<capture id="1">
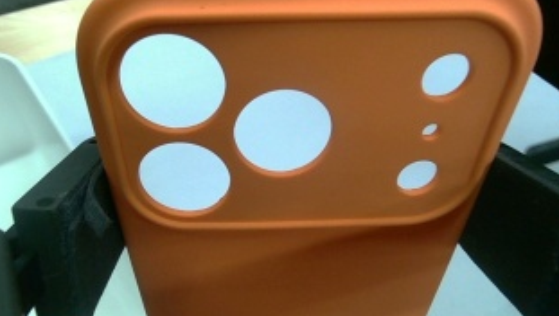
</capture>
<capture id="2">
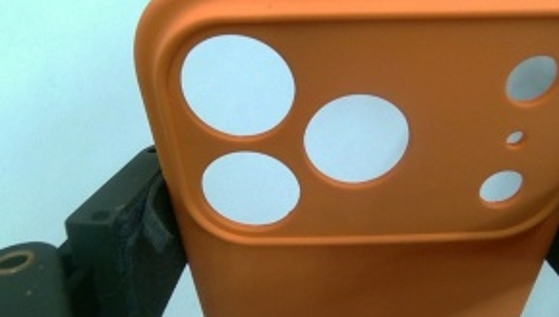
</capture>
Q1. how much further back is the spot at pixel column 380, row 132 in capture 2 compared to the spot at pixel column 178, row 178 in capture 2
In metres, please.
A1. ~0.231 m.

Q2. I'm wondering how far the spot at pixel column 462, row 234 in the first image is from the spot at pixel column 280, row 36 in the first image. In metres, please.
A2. ~0.064 m.

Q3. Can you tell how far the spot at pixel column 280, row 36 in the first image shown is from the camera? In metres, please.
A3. ~0.061 m.

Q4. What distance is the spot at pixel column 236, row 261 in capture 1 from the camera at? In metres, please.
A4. ~0.087 m.

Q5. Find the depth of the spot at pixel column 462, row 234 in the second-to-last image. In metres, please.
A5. ~0.093 m.

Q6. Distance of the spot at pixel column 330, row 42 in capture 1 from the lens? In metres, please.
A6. ~0.062 m.

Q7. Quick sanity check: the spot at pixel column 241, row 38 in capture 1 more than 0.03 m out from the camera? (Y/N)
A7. Y.

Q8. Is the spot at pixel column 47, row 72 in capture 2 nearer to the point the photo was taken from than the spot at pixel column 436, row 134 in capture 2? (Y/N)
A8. N.

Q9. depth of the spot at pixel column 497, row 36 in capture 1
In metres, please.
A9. ~0.064 m.

